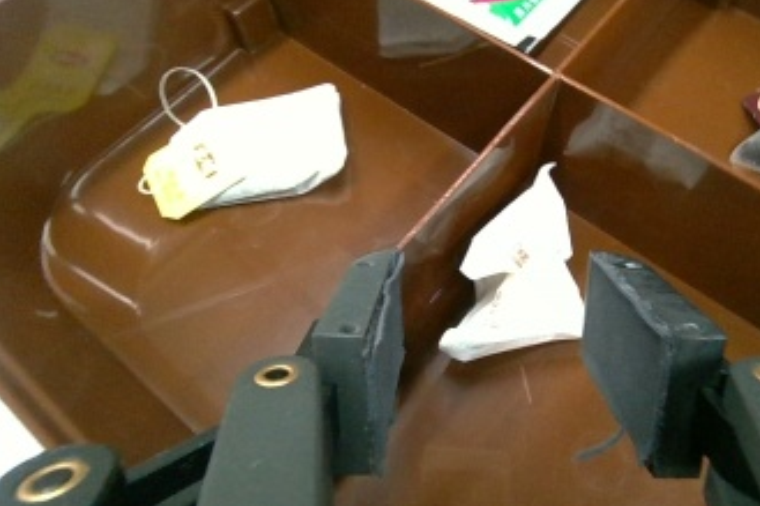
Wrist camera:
How far off is the yellow tag @ (185, 176) from the tagged tea bag @ (257, 151)? I need it in millimetres. Roughly is fine. Answer in a sentence.
Answer: The distance is about 24 mm.
Give your best guess for how wide the yellow tag @ (185, 176) is. I need it in millimetres. Roughly is fine. Answer in a sentence.
Answer: My estimate is 23 mm.
